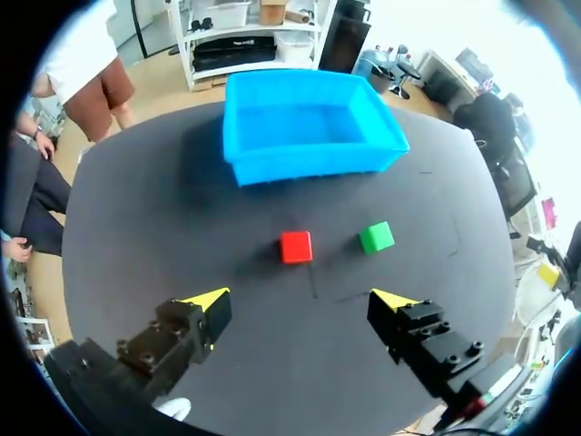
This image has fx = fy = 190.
Tell me how wide the red cube at (x=297, y=246) is.
Looks like 0.033 meters.

What distance is the empty box at (x=309, y=163) from the camera at?
Close to 0.215 meters.

